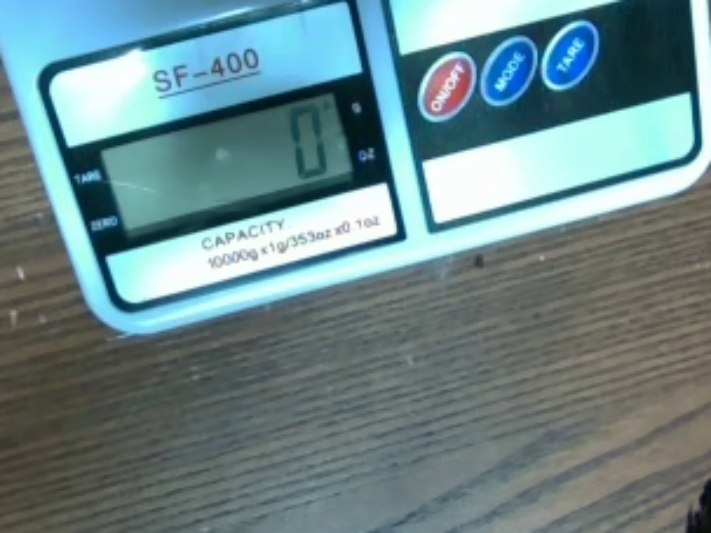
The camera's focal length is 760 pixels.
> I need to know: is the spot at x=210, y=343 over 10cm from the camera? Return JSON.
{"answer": true}
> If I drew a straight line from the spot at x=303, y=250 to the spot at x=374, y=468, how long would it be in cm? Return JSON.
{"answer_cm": 6.5}
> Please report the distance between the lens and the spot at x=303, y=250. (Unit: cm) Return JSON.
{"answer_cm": 17.3}
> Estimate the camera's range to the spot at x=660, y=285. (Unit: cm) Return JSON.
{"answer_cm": 20.2}
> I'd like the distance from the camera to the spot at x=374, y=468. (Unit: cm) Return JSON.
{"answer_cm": 20.0}
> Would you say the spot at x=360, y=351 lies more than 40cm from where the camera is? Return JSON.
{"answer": false}
